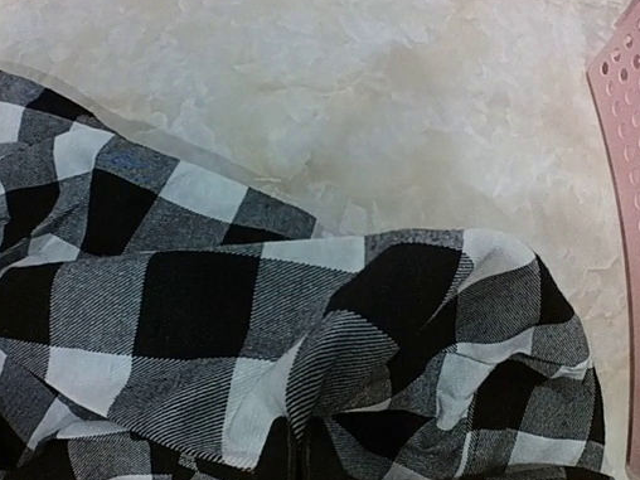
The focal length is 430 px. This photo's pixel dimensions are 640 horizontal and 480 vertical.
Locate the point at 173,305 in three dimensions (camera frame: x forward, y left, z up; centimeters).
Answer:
(14.4, 5.1, -2.3)

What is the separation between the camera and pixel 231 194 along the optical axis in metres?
0.203

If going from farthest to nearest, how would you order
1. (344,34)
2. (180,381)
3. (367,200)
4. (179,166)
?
(344,34) > (367,200) > (179,166) > (180,381)

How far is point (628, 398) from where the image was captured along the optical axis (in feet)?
0.663

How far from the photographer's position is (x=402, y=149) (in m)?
0.228

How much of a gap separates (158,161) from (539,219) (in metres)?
0.207

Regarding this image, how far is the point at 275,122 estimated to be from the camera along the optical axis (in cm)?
22.9

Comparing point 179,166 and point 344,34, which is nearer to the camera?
point 179,166

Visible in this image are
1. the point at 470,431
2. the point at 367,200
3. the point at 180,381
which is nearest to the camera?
the point at 180,381

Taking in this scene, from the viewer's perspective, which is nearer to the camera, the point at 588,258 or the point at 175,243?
the point at 175,243

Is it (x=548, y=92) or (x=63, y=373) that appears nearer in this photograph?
(x=63, y=373)

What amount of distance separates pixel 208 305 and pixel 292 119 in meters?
0.125

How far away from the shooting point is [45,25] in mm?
241

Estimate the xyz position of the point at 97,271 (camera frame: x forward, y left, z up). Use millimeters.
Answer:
(145, 82, -13)

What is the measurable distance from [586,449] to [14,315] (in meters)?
0.273

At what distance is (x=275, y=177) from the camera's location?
222 millimetres

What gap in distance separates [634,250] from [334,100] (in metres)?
0.199

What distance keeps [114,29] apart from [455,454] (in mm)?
318

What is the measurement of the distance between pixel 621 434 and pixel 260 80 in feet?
0.996

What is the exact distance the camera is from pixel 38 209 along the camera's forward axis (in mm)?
191

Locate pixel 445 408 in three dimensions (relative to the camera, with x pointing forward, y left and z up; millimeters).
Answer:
(178, -57, -76)

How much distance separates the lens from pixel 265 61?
0.237 metres

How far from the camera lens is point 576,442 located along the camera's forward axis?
6.88 inches
